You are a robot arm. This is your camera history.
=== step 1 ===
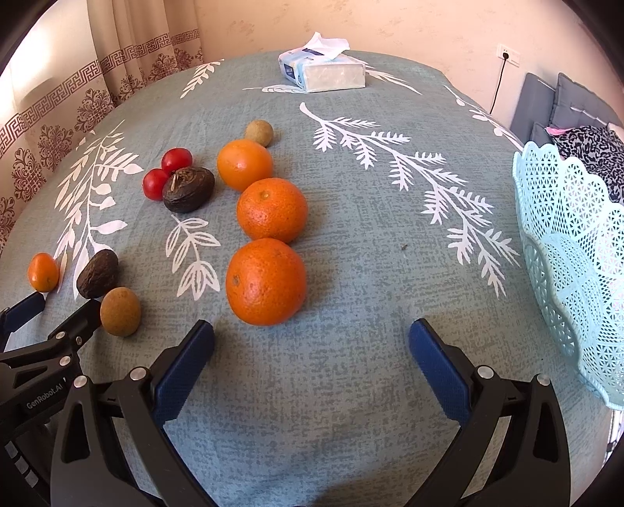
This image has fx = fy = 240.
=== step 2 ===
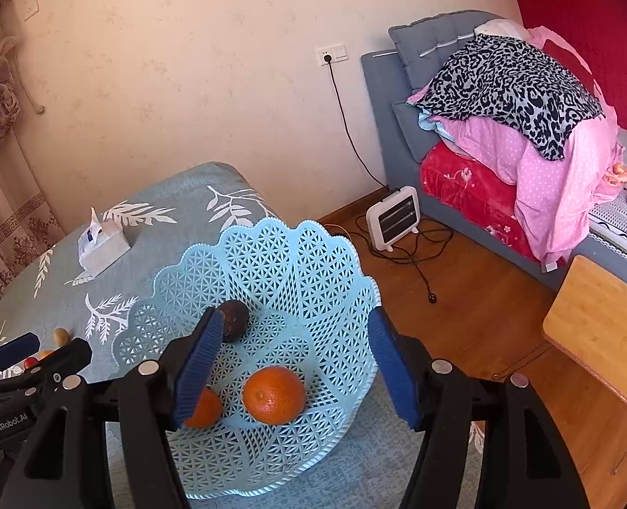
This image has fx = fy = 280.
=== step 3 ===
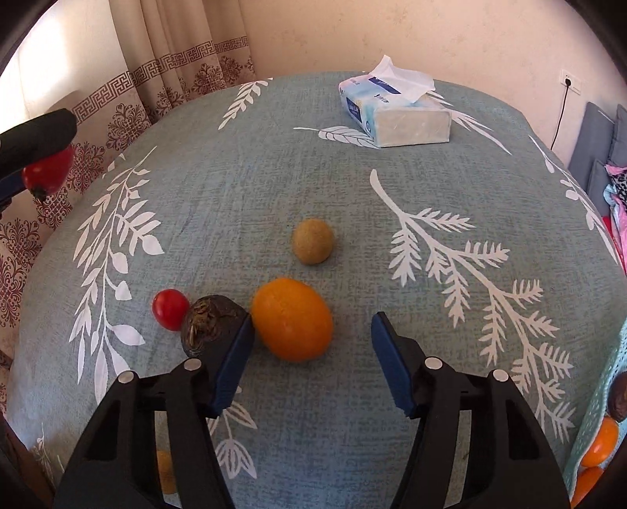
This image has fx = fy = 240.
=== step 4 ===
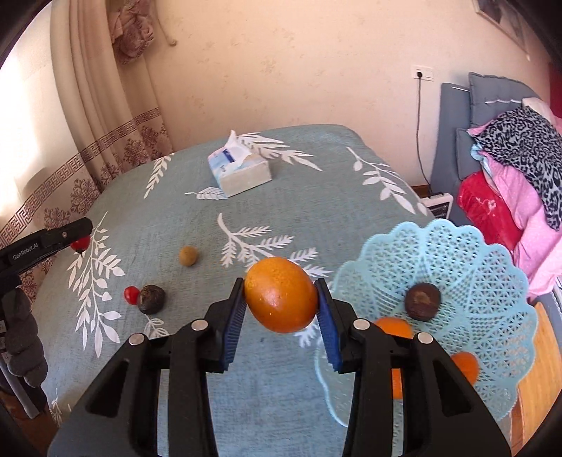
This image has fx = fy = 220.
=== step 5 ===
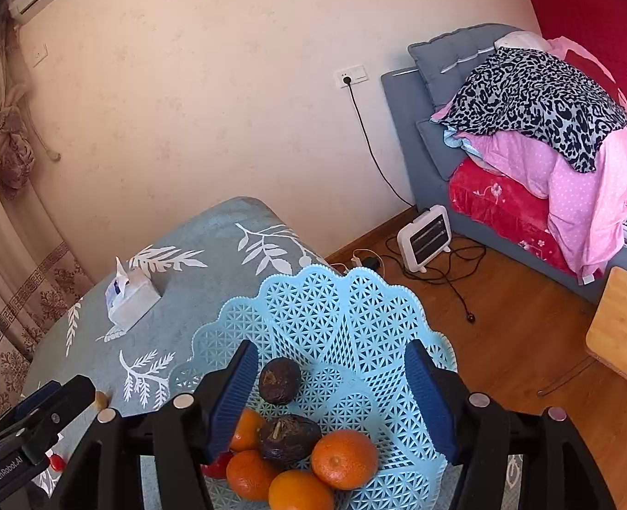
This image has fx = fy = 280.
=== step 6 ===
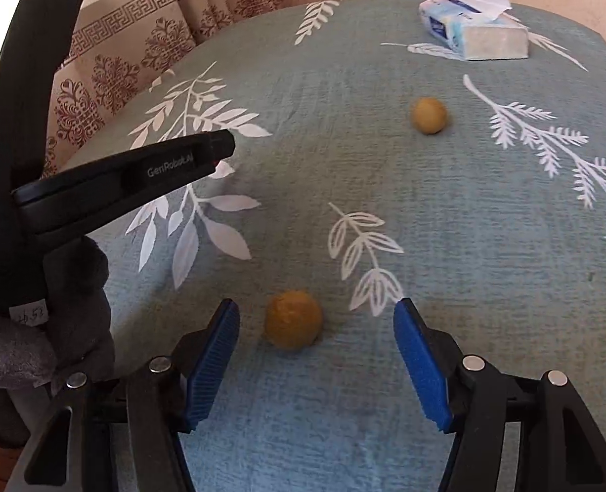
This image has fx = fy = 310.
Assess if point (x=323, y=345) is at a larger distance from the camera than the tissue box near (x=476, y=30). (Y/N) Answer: N
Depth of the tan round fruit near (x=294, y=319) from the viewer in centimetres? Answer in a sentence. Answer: The depth is 12.7 cm.
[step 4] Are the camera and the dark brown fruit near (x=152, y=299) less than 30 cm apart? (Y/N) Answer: Y
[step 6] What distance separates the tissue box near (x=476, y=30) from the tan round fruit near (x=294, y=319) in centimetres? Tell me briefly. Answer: About 31.6 cm apart.
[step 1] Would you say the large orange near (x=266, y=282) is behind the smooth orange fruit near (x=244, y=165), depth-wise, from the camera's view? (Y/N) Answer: N
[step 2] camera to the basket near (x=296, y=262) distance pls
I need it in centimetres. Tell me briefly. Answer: Maybe 22.8 cm.
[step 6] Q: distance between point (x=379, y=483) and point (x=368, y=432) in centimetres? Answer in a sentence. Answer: It's about 2.4 cm.
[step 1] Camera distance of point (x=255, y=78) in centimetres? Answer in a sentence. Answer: The camera is 31.8 cm from point (x=255, y=78).
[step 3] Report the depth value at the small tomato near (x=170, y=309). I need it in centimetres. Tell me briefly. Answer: Close to 12.3 cm.
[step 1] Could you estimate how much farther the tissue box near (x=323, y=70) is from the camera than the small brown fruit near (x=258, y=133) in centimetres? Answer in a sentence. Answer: Depth difference is 6.1 cm.
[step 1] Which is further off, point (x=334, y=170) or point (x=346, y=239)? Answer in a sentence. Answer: I think point (x=334, y=170).
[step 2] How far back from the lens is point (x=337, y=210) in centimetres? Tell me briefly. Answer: 158.9 cm or so.
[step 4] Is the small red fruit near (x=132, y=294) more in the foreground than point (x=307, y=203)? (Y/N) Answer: Y
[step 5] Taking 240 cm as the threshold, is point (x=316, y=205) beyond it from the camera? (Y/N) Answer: N
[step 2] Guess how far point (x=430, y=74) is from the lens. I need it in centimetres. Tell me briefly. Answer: Roughly 113.5 cm from the viewpoint.
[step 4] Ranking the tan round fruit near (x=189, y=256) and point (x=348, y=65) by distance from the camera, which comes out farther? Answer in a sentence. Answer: Point (x=348, y=65) sits farther back.
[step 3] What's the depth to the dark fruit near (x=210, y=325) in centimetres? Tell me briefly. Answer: 11.3 cm, roughly.
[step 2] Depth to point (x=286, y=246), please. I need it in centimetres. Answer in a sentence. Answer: It's about 23.2 cm away.
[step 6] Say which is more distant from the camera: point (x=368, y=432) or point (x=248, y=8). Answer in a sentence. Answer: Point (x=248, y=8), it's more distant.
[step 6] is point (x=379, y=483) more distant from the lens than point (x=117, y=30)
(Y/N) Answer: N
